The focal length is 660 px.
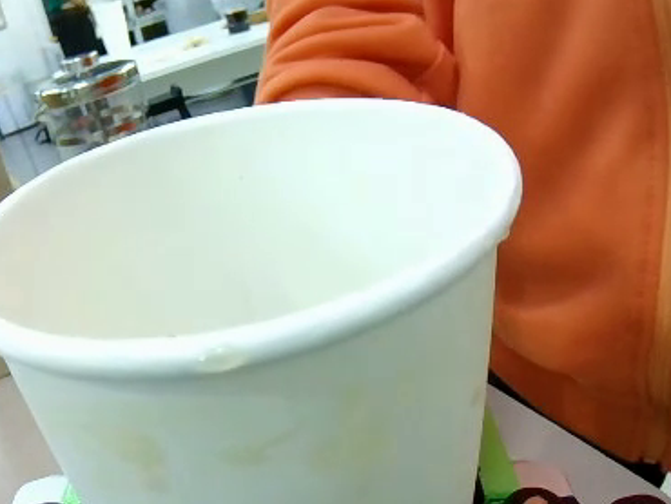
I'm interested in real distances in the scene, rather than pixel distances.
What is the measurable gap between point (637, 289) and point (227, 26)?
1.656m

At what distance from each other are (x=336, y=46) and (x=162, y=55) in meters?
1.470

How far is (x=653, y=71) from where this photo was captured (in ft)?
0.743

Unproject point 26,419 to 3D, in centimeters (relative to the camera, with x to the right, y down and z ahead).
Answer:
(-19.6, 10.9, 38.2)

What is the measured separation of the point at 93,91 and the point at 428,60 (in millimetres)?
283

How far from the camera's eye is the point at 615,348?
0.278m

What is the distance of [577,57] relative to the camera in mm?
246

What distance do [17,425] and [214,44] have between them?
1421 millimetres

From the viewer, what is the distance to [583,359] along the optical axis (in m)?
0.292

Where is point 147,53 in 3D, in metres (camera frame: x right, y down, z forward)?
(-0.522, -0.566, 1.762)

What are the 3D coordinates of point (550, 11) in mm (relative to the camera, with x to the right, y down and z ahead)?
(89, -96, 247)

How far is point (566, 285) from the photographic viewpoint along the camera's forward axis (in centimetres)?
29.1

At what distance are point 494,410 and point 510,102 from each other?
151mm

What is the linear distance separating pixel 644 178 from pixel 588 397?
0.121 metres

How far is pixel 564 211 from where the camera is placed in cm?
27.9

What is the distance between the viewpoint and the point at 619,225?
260 mm

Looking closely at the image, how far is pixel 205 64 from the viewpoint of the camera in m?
1.522

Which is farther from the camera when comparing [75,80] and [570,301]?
[75,80]

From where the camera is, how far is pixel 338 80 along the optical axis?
1.023ft
